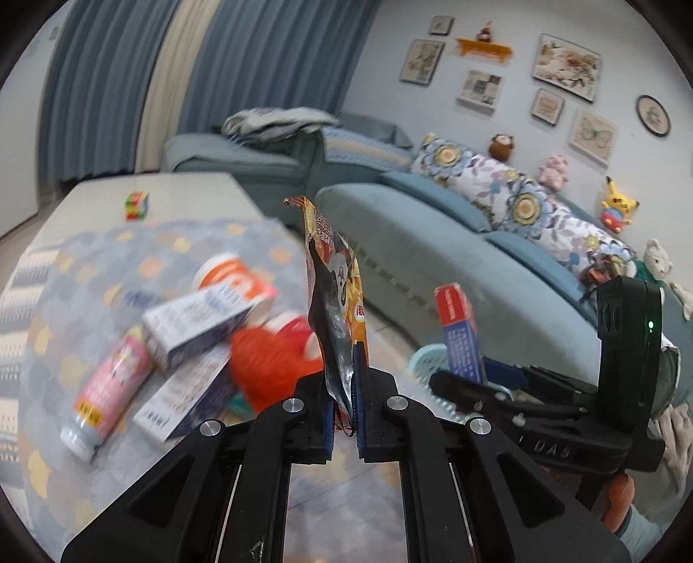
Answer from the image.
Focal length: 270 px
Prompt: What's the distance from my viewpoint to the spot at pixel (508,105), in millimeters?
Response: 1193 millimeters.

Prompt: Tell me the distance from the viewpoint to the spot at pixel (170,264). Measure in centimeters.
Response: 40.0 centimeters.

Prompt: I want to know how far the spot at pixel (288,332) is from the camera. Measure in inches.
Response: 12.9 inches.

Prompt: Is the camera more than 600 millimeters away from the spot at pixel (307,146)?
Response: Yes.

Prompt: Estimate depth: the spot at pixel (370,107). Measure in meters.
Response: 2.003 meters.

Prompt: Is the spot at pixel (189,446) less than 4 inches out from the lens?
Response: Yes.

